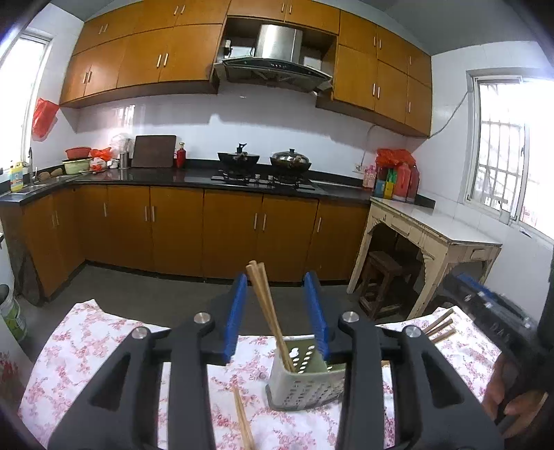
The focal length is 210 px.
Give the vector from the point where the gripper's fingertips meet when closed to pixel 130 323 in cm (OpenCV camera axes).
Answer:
(-32.8, 18.3, 22.6)

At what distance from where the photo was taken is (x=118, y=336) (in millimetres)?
311

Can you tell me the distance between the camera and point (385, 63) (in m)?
1.267

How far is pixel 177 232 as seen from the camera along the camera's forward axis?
1.343 metres

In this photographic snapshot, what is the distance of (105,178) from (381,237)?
2173 millimetres

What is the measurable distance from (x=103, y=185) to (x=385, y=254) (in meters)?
2.067

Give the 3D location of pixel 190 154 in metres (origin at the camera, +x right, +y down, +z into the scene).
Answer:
(-0.749, -0.624, 1.690)

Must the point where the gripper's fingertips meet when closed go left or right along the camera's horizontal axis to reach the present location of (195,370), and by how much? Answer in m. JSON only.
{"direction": "left", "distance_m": 0.027}

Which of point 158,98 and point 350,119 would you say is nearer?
point 158,98

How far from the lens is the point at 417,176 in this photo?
1.696 meters

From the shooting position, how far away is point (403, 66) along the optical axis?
1282 millimetres

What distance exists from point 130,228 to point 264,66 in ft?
4.844

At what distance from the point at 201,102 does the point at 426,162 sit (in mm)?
2183

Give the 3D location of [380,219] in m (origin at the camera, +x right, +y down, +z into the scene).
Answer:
(0.696, -0.040, 1.301)

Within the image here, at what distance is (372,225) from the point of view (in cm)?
139.5

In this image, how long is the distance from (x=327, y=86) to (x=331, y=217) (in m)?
1.050

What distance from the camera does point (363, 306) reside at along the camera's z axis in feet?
4.613

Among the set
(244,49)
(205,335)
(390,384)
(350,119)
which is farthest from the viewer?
(350,119)

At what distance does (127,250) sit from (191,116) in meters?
1.232

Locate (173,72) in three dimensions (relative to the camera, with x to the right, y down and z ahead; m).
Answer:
(-0.744, -1.118, 1.111)

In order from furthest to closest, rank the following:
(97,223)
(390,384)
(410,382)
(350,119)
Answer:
(350,119), (97,223), (390,384), (410,382)

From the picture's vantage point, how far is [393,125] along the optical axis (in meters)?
1.639

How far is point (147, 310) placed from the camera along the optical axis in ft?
3.658

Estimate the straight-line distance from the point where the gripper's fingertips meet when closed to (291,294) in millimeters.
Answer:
1503

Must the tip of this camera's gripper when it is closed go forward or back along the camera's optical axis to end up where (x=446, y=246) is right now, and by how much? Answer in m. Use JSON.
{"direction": "forward", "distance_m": 0.598}

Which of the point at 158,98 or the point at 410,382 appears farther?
the point at 158,98
